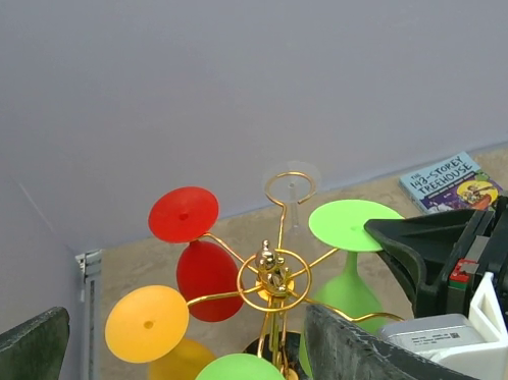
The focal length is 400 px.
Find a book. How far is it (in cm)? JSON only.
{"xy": [454, 182], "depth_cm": 72.1}
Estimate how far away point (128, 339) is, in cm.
33.2
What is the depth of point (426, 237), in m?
0.270
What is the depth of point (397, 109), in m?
0.703
